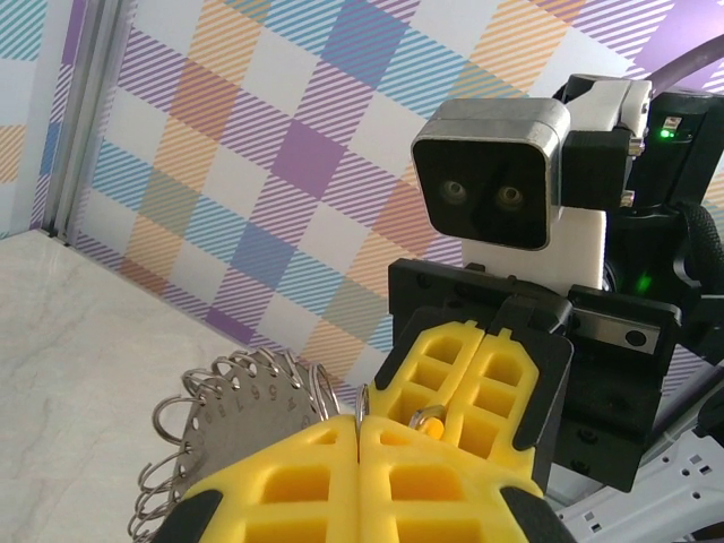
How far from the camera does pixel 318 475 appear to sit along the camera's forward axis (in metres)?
0.071

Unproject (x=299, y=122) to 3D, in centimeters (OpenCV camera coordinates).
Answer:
(-8.1, -21.6, 63.7)

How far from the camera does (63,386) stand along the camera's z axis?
0.500 metres

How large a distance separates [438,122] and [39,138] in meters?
0.716

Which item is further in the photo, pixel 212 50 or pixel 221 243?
pixel 221 243

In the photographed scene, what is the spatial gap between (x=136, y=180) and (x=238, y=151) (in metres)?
0.187

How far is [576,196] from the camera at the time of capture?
0.132 meters

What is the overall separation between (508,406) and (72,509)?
452 mm

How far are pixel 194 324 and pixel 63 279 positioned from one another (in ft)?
0.627

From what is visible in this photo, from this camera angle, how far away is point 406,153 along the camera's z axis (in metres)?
0.625

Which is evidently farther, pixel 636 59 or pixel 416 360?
pixel 636 59

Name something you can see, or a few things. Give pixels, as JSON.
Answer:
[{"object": "flat numbered metal plate", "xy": [232, 421]}]

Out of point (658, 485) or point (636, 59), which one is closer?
point (658, 485)

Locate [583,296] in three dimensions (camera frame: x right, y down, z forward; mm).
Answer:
(80, 8, 156)

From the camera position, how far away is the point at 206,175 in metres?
0.691

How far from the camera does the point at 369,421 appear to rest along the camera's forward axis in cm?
8.6

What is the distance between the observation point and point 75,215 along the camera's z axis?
29.45 inches

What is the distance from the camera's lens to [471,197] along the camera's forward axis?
0.140 meters
